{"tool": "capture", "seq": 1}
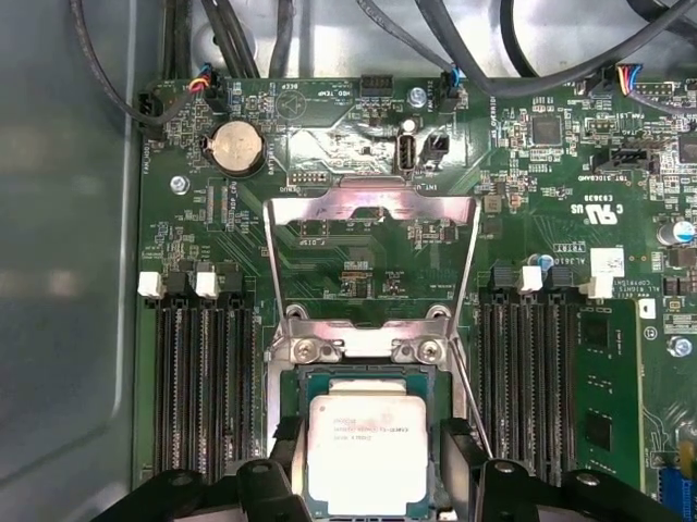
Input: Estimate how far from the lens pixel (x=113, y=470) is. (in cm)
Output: 15.6 cm.
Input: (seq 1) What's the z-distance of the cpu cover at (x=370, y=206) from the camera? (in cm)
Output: 16.8 cm.
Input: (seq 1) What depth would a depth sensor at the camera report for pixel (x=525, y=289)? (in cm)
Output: 15.1 cm.
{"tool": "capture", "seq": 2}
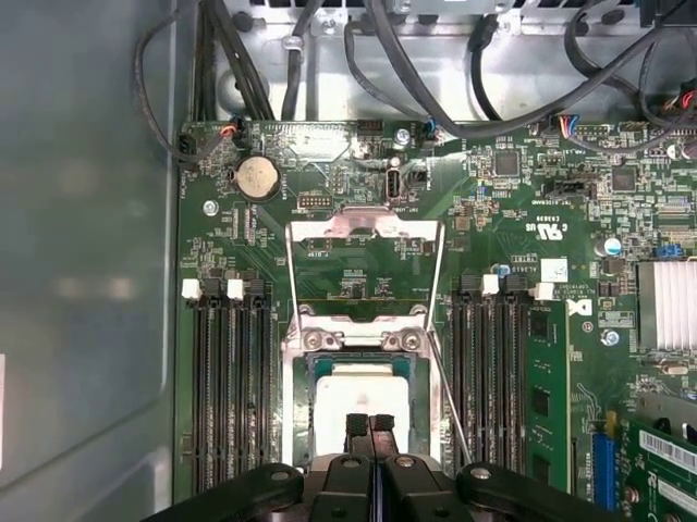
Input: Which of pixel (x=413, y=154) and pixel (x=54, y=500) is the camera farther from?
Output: Pixel (x=413, y=154).
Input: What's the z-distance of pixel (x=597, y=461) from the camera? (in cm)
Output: 20.3 cm.
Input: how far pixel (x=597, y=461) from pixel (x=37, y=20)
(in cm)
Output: 27.4 cm.
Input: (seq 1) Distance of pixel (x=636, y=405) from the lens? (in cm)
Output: 13.2 cm.
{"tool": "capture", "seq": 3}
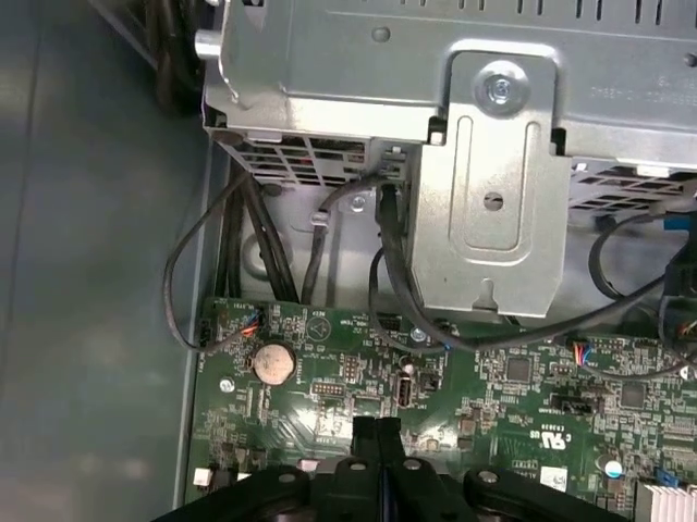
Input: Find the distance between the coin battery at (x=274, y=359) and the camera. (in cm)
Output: 21.3 cm.
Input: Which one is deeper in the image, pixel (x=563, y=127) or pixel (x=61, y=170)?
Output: Pixel (x=563, y=127).
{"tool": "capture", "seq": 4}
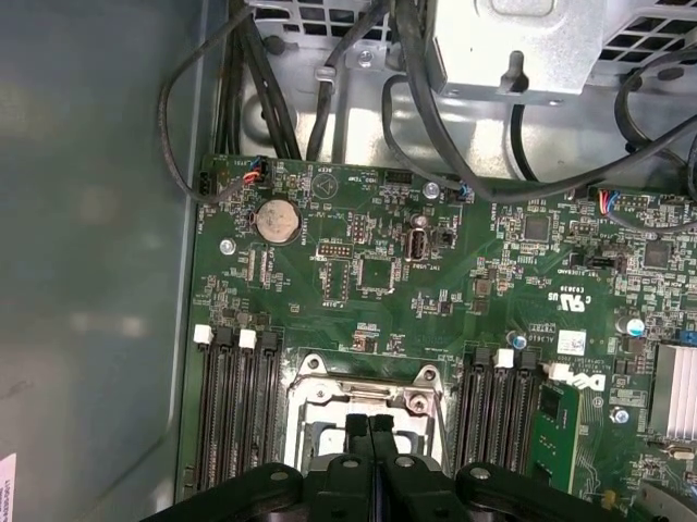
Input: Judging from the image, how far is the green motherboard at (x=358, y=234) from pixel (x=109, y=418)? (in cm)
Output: 12.6 cm.
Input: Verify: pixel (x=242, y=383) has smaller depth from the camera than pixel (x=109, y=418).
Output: No.
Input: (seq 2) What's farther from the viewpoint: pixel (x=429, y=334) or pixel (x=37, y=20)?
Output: Pixel (x=429, y=334).
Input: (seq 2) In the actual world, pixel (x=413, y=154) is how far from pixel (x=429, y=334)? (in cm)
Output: 8.8 cm.
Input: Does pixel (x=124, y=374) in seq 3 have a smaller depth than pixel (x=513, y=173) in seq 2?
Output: Yes.
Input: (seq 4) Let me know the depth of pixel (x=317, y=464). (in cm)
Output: 11.4 cm.
